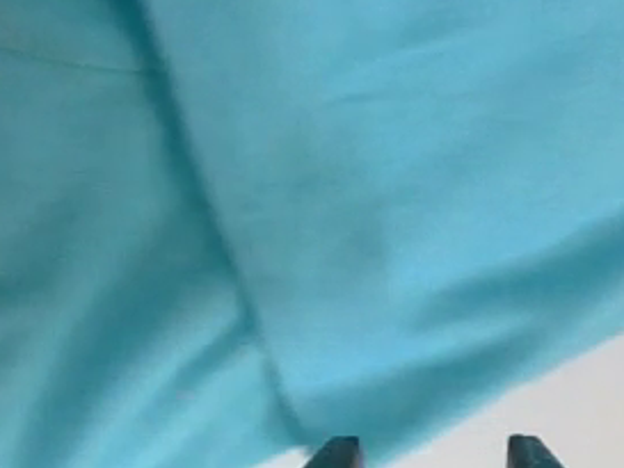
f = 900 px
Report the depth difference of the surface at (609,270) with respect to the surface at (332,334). 3.0 centimetres
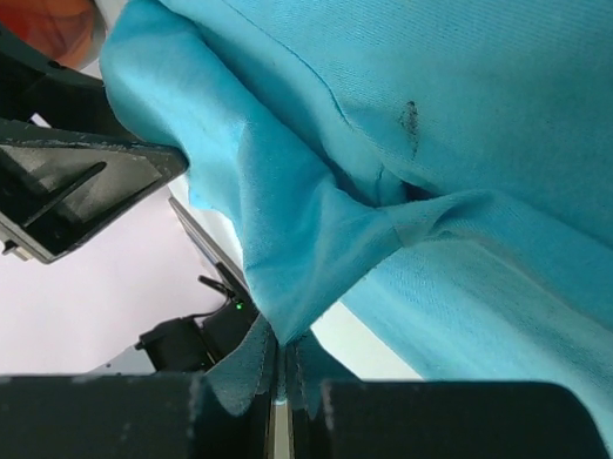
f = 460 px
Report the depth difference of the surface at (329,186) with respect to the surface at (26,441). 12.0 centimetres
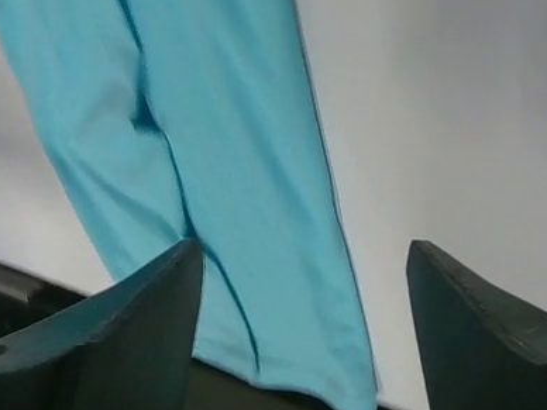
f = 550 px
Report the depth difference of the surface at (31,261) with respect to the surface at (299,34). 26.5 centimetres
